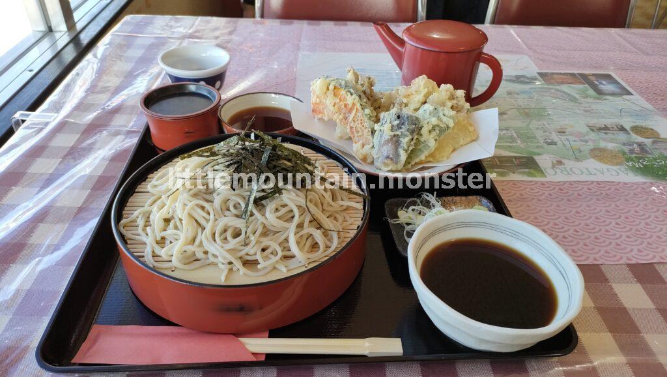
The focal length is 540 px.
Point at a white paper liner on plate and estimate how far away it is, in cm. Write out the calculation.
Pixel: (428, 167)
Opposite edges: (294, 126), (494, 147)
Apparent size = sqrt((494 - 294)^2 + (147 - 126)^2) = 201 px
Actual size ≈ 20.6 cm
Distance = focal length * actual size / apparent size = 540 * 20.6 / 201 = 55.3 cm
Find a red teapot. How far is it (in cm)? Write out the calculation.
Pixel: (442, 54)
Opposite edges: (372, 25), (501, 75)
Apparent size = sqrt((501 - 372)^2 + (75 - 25)^2) = 138 px
Actual size ≈ 15.1 cm
Distance = focal length * actual size / apparent size = 540 * 15.1 / 138 = 59.1 cm
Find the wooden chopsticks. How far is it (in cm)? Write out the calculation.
Pixel: (326, 346)
Opposite edges: (239, 339), (401, 347)
Apparent size = sqrt((401 - 239)^2 + (347 - 339)^2) = 162 px
Actual size ≈ 11.2 cm
Distance = focal length * actual size / apparent size = 540 * 11.2 / 162 = 37.3 cm
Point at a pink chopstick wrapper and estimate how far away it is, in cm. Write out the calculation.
Pixel: (163, 346)
Opposite edges: (81, 345), (267, 337)
Apparent size = sqrt((267 - 81)^2 + (345 - 337)^2) = 186 px
Actual size ≈ 12.7 cm
Distance = focal length * actual size / apparent size = 540 * 12.7 / 186 = 36.9 cm
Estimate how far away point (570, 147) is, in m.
0.616
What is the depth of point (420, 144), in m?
0.520
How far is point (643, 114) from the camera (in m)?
0.675
